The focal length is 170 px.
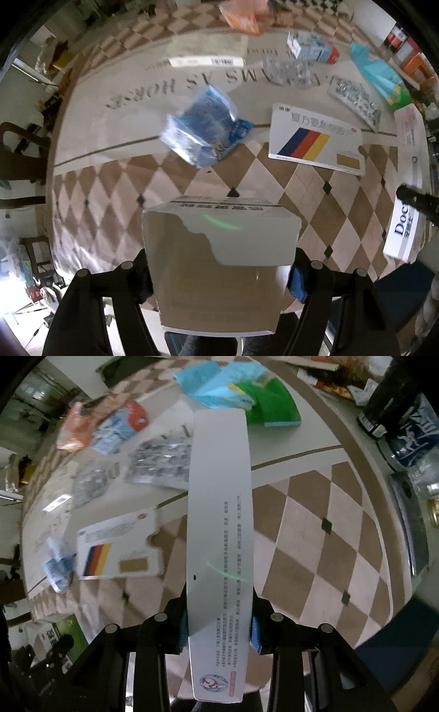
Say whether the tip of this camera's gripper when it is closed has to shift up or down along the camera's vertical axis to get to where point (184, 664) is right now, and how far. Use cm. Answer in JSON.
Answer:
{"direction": "down", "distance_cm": 11.5}

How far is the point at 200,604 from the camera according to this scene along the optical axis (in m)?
0.087

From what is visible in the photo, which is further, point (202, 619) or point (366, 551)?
point (366, 551)

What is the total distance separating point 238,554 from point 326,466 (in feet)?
0.526

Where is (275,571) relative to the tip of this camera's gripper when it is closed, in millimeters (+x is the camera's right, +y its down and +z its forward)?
(51, -6, 26)

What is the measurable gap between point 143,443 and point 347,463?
0.896 ft

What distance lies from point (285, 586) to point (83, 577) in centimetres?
27.7

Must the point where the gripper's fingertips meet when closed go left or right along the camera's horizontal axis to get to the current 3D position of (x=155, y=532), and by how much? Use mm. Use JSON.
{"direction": "left", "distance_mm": 71}

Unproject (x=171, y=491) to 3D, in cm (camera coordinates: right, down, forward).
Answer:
(-5.5, -5.4, 17.9)

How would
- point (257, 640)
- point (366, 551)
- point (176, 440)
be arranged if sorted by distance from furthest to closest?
point (176, 440) > point (366, 551) > point (257, 640)

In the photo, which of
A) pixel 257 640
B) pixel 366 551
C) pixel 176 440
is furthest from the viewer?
pixel 176 440

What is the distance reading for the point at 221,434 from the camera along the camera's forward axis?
9.5 cm

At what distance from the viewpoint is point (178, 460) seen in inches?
7.12

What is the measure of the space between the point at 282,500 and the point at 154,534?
0.453 feet

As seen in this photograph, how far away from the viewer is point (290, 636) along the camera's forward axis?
0.211ft

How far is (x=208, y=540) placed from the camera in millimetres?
89

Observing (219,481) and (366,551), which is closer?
(219,481)

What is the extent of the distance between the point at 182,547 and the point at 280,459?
0.472ft

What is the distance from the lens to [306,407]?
16.7 cm

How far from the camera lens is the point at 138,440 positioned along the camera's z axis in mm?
198

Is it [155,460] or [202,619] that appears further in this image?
[155,460]

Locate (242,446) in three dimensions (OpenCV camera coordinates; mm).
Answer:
(13, -58, 93)

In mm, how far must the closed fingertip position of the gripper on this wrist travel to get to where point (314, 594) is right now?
97

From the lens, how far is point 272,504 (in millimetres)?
162

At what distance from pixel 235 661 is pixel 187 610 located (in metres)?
0.043

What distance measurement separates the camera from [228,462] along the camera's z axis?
0.092m

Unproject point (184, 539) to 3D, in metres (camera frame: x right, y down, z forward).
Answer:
(-0.037, -0.001, 0.171)
